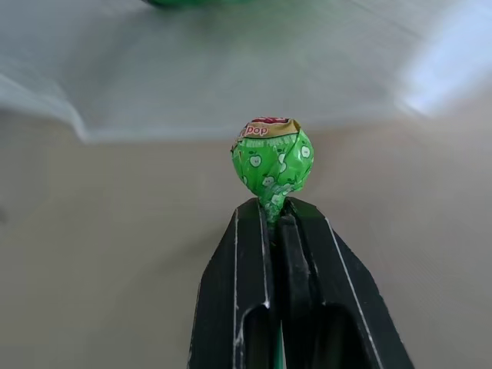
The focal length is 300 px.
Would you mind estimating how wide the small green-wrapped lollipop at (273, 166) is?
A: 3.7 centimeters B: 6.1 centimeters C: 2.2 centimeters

C

